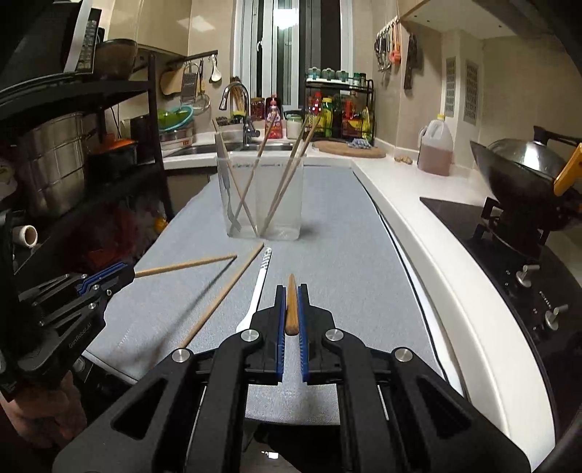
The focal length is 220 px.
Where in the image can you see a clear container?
(264,204)

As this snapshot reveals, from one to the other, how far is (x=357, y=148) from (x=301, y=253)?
2.462 ft

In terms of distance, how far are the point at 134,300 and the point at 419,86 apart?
116.8cm

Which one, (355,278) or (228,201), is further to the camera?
(228,201)

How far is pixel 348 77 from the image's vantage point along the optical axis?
3.207 feet

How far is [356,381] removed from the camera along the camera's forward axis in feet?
0.17

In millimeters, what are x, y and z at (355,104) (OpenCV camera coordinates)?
(364, -756, 1062)

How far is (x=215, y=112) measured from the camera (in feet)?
3.97

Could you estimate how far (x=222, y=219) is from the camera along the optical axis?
0.48m

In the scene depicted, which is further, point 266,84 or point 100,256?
point 266,84

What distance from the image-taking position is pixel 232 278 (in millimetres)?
320

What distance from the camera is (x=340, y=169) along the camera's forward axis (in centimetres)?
79.1

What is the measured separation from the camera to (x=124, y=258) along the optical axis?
70.9 cm

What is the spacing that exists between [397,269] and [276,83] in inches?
54.97

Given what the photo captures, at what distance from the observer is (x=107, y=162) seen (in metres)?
0.57

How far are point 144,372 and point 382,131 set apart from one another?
49.64 inches

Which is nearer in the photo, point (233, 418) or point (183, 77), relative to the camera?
point (233, 418)

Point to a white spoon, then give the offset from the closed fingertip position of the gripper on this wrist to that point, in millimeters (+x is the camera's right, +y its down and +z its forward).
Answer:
(259, 282), offset (-45, 26, 179)

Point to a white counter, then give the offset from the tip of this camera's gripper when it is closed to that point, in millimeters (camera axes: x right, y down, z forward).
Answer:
[418, 218], offset (245, -74, 248)

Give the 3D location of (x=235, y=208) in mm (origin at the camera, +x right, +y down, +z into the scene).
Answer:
(-99, -54, 395)
